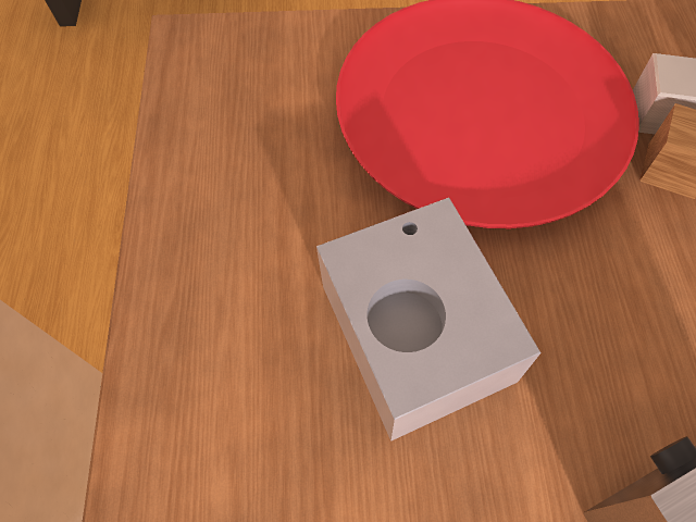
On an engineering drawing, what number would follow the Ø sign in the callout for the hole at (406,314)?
3.6 cm
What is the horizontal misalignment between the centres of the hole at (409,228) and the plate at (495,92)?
12.6 cm
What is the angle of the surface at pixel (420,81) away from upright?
90 deg
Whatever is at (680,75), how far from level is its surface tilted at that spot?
0 deg
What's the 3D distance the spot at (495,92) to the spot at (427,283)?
17.7 cm
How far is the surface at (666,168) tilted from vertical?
0 deg
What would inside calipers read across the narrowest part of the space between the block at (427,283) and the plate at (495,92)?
0.6 cm
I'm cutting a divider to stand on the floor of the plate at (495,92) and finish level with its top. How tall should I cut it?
1.5 cm
